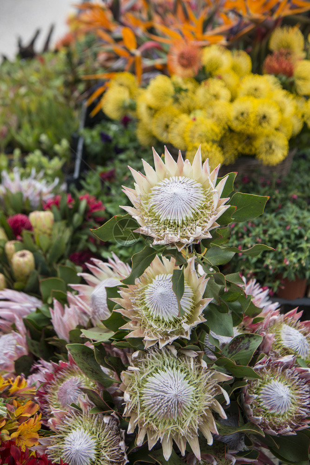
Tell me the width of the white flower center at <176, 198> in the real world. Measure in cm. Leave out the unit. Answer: 8.3
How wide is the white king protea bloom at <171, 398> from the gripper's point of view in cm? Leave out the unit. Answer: 16.5
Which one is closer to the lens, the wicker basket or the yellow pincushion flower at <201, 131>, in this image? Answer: yellow pincushion flower
